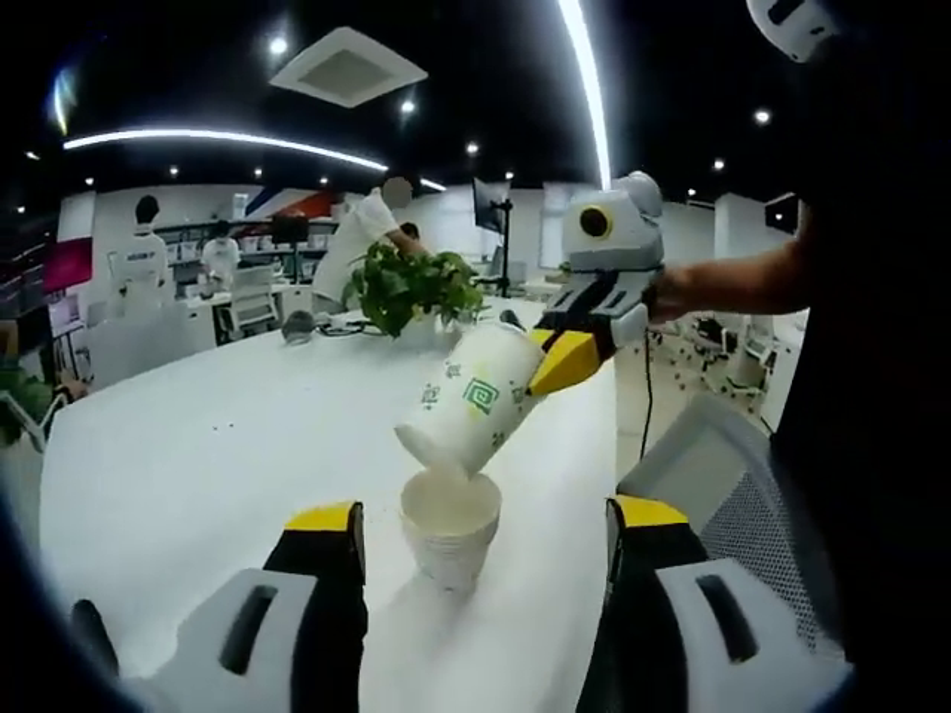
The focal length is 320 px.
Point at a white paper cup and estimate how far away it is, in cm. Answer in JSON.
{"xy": [450, 523], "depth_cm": 19.0}
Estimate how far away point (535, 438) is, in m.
0.48
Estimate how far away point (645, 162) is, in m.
3.67
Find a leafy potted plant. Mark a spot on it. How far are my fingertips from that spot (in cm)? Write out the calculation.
Where the fingertips would meet: at (477, 477), depth ≈ 12.4 cm
Leafy potted plant: at (416, 285), depth ≈ 79.5 cm
Ahead = object depth - fingertip depth = 79.5 - 12.4 = 67.1 cm
Right of the fingertips ≈ -17.1 cm
Down from the fingertips ≈ -23.3 cm
Straight-line distance = sqrt(ahead^2 + right^2 + down^2) = sqrt(67.1^2 + (-17.1)^2 + (-23.3)^2) = 73.1 cm
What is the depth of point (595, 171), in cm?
459.5
